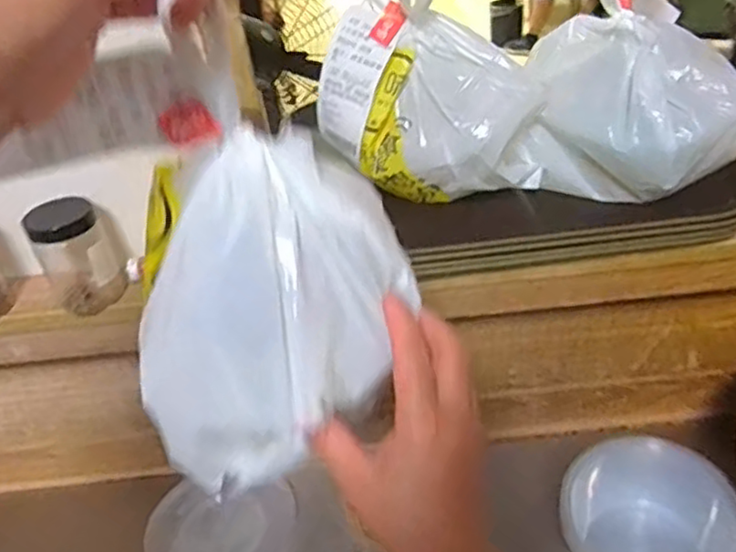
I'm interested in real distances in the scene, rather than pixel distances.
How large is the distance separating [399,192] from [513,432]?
0.368 m

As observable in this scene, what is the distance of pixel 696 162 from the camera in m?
0.576

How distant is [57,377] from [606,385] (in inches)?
24.54

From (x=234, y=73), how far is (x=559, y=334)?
51.4cm

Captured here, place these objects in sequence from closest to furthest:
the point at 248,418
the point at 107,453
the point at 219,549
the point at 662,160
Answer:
1. the point at 248,418
2. the point at 662,160
3. the point at 219,549
4. the point at 107,453

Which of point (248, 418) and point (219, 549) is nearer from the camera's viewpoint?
point (248, 418)

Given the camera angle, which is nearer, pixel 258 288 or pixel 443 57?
pixel 258 288

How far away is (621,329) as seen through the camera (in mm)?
718

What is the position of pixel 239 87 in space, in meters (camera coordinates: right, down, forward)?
(-0.060, -0.089, 0.318)

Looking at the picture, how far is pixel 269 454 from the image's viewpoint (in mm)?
391

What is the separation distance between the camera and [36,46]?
22.3 cm

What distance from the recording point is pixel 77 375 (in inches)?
29.62

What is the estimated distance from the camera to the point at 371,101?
1.893 feet

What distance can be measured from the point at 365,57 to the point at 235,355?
1.087ft

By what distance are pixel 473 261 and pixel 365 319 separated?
0.260 metres

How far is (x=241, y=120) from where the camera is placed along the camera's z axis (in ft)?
1.085

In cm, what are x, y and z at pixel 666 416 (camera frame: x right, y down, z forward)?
(36.9, 17.4, 82.1)

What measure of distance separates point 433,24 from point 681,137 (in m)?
0.230

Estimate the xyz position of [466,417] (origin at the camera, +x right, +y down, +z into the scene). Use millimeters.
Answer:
(53, 75, 357)

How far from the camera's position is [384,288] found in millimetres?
382

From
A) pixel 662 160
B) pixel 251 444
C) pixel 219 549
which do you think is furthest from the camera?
pixel 219 549

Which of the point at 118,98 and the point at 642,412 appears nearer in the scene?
the point at 118,98

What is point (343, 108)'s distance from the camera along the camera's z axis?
0.591m
